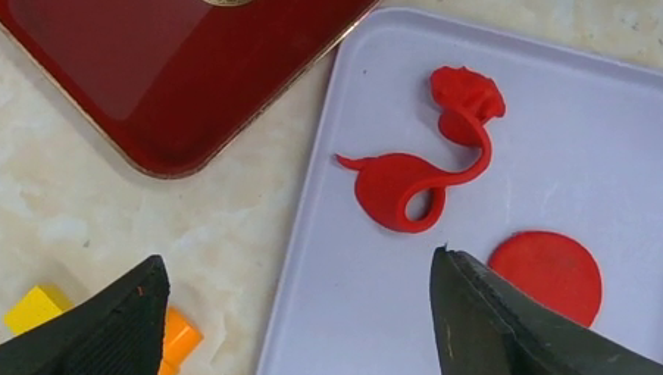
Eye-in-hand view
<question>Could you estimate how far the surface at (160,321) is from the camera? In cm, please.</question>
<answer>13.6 centimetres.</answer>
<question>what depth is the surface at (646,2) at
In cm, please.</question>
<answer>38.0 centimetres.</answer>
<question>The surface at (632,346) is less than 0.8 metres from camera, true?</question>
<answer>Yes.</answer>
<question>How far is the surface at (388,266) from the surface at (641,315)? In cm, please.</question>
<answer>14.2 centimetres.</answer>
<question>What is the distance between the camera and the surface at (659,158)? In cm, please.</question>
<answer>36.7 centimetres.</answer>
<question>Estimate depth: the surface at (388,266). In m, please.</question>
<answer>0.346 metres.</answer>
